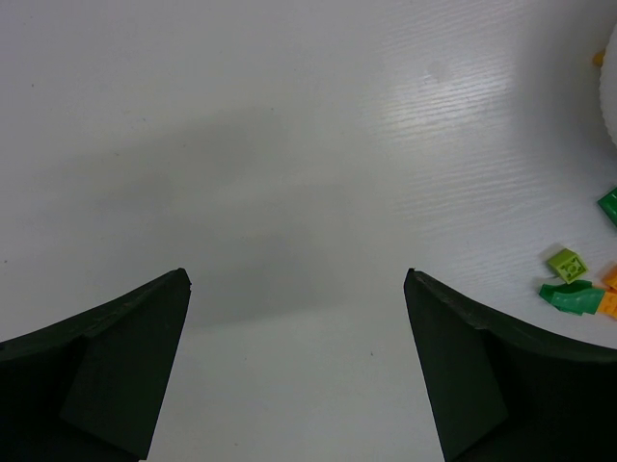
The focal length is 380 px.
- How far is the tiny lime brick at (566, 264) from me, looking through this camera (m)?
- Approximately 0.254 metres.
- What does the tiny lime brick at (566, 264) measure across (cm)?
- Approximately 2.0 centimetres.
